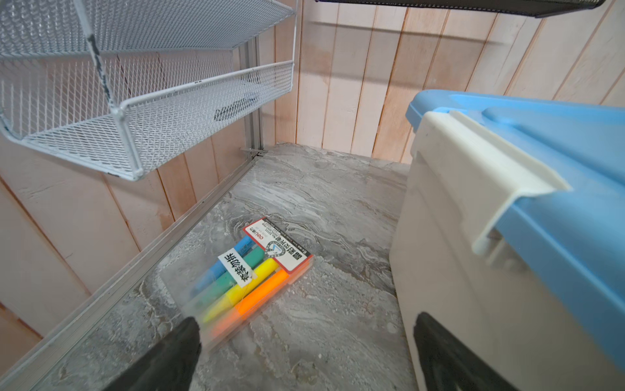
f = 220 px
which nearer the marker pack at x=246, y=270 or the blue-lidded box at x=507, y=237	blue-lidded box
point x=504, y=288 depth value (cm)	9
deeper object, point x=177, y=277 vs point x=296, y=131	point x=296, y=131
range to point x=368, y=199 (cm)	39
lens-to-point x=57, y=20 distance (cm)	17
